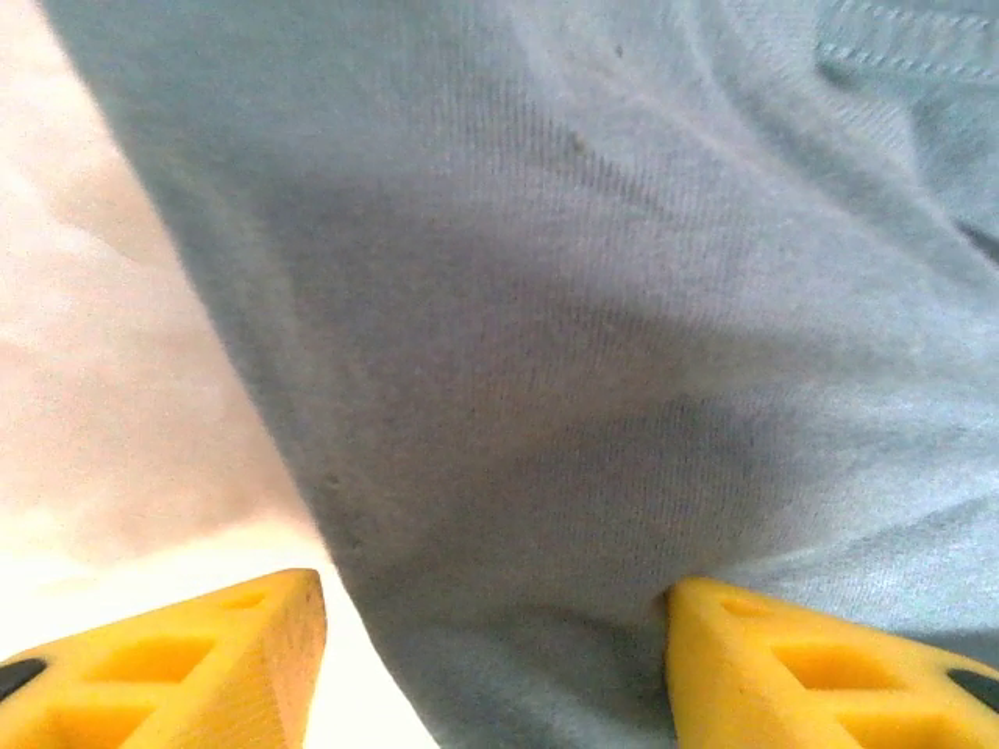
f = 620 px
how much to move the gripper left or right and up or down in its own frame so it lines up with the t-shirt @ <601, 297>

Right: 1.6 cm and up: 4.2 cm

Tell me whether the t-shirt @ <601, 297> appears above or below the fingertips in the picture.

Above

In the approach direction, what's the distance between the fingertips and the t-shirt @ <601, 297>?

2.1 cm

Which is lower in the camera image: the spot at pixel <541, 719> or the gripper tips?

The spot at pixel <541, 719>

